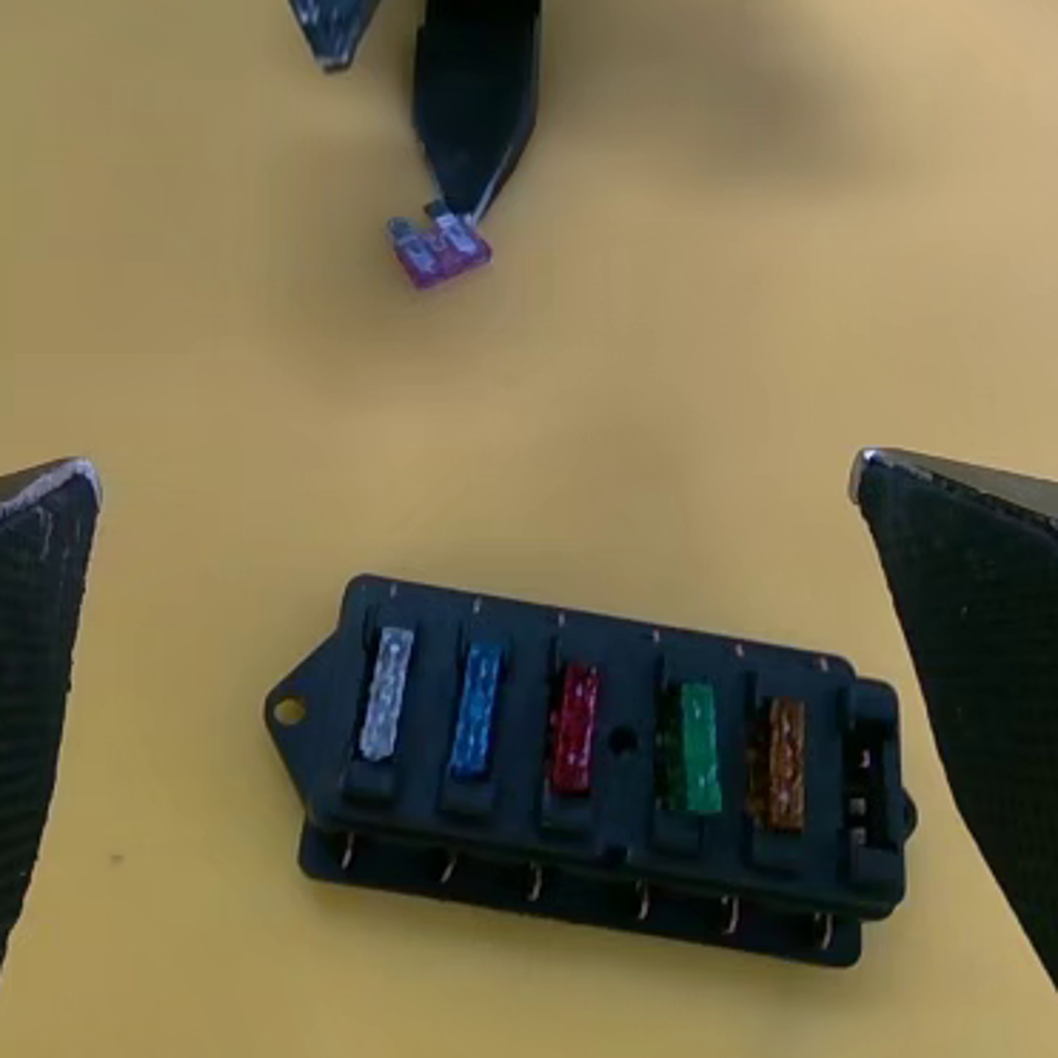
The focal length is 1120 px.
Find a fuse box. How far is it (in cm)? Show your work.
Location: (497, 754)
Edge pixels: (564, 920), (616, 620)
Span in pixels = √((616 - 564)² + (920 - 620)²) = 304 px
Physical span ≈ 4.8 cm
Depth = focal length × physical span / span in pixels = 1120 × 4.8 / 304 = 17.7 cm
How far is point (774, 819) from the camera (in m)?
0.169
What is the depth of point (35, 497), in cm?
8.9
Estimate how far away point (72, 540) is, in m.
0.098
